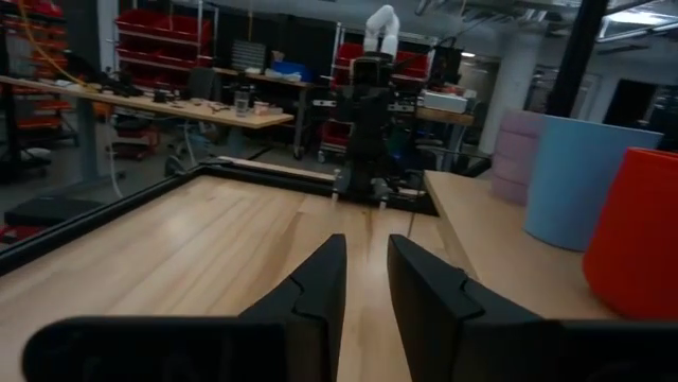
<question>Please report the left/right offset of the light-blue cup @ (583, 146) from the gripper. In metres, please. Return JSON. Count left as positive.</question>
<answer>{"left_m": -0.170}</answer>
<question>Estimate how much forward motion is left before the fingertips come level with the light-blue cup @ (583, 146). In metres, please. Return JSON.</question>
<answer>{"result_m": 0.155}</answer>
